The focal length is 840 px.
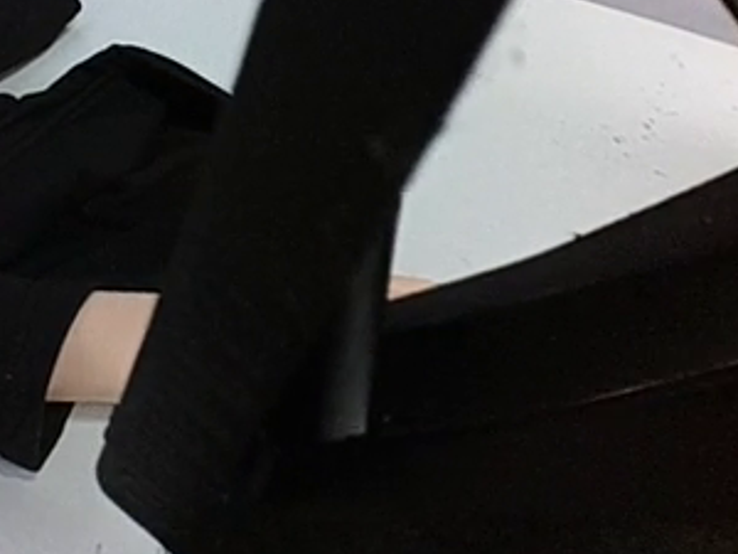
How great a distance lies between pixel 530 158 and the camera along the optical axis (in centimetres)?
43.4

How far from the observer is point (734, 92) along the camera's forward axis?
484 mm

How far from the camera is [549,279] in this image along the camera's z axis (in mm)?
77

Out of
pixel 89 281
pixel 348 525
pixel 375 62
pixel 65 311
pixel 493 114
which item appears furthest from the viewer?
pixel 493 114

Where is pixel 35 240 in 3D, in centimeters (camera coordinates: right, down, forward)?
(-14.7, -1.5, 35.1)

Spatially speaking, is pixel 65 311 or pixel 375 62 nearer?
pixel 375 62

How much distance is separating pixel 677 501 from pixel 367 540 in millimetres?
24

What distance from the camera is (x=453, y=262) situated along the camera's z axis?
378mm

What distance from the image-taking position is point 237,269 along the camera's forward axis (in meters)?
0.054

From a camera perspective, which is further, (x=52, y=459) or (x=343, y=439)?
(x=52, y=459)

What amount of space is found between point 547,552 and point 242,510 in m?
0.028

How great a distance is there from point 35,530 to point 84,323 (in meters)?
0.078

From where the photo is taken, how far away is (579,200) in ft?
1.347

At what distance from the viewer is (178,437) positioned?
0.067 metres

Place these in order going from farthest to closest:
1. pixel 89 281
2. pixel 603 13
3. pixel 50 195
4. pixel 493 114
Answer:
1. pixel 603 13
2. pixel 493 114
3. pixel 50 195
4. pixel 89 281

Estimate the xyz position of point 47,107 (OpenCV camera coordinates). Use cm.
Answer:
(-16.0, -8.3, 39.0)

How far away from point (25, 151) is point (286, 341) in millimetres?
356

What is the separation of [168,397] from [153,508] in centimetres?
1.5

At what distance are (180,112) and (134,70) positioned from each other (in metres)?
0.034

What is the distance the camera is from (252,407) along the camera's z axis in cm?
6.2

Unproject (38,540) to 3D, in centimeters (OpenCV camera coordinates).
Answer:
(-11.4, 9.6, 27.3)

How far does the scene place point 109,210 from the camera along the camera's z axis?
377mm

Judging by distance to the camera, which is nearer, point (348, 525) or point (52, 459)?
point (348, 525)
